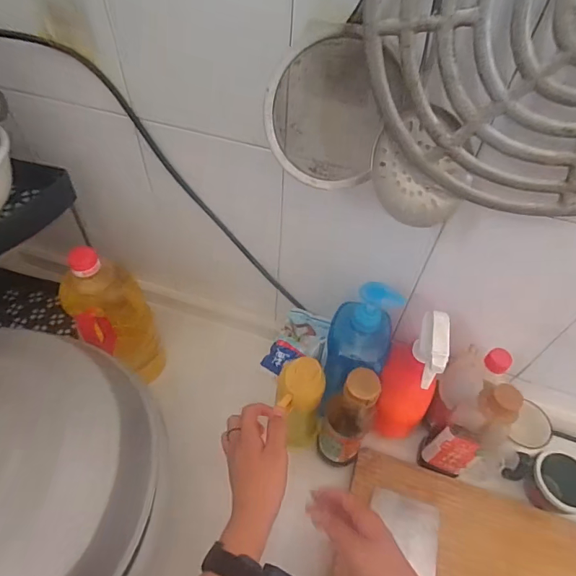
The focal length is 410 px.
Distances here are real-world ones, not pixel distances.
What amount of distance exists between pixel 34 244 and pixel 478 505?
35.68 inches

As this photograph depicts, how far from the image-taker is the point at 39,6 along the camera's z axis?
0.441 m

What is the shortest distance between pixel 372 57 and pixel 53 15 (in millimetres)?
350

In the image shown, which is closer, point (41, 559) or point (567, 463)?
point (41, 559)

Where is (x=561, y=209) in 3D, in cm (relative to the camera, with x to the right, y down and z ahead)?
(25.9, -7.4, 39.2)

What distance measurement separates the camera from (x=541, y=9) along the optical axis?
31.6 centimetres

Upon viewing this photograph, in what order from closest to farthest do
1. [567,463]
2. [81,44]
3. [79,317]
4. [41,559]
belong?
1. [41,559]
2. [81,44]
3. [79,317]
4. [567,463]

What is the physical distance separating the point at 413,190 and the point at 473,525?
1.614 ft

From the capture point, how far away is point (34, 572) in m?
0.354

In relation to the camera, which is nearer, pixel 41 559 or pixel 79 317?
pixel 41 559

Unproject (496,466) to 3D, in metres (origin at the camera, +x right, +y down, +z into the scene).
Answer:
(0.314, 0.269, 0.624)

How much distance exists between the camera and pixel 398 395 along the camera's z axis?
0.635 m

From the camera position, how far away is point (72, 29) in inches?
17.51

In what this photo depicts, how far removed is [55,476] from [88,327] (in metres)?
0.216

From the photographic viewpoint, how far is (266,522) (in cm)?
43.5

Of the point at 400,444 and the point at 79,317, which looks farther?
the point at 400,444

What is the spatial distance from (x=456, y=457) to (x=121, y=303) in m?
0.519

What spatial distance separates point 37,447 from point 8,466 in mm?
27

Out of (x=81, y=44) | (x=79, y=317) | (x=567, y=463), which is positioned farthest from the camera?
(x=567, y=463)

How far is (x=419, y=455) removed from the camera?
0.650 metres

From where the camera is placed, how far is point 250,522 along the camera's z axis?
0.428 m

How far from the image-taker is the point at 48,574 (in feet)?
1.171

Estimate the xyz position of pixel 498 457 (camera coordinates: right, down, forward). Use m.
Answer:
(0.318, 0.256, 0.627)
